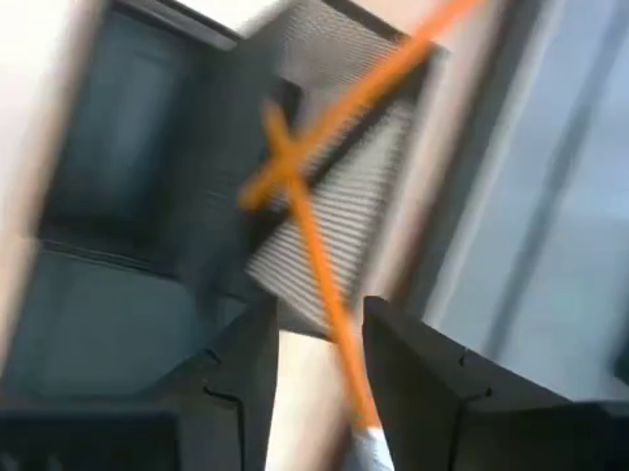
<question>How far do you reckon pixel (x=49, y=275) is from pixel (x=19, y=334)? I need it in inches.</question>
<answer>1.2 in.</answer>
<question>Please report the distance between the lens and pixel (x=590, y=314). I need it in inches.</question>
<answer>74.9 in.</answer>
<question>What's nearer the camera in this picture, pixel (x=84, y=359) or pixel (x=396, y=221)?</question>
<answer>Pixel (x=84, y=359).</answer>
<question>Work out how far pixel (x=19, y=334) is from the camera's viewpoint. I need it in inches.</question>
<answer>7.1 in.</answer>
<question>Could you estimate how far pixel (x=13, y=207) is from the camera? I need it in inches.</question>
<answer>6.9 in.</answer>
